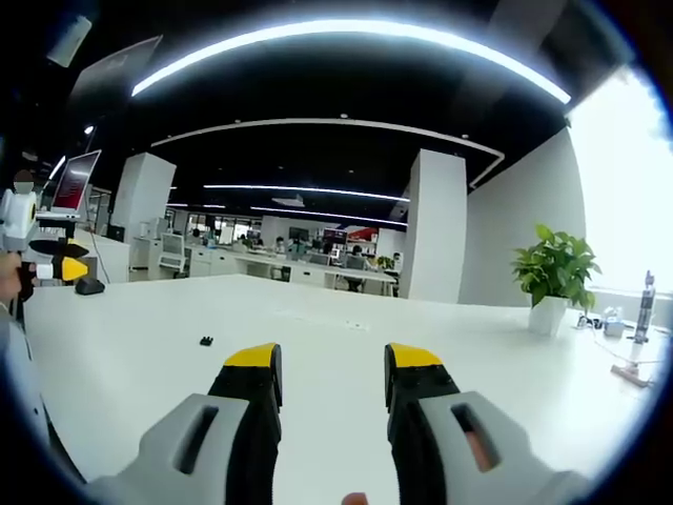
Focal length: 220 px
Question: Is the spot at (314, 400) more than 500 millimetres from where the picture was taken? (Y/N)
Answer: N

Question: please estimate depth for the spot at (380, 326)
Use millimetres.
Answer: 588

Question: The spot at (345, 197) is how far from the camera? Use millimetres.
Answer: 4817

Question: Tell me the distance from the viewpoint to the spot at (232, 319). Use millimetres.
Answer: 466

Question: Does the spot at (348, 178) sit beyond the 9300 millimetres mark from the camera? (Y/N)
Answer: N

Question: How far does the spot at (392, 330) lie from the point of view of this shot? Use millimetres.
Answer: 556

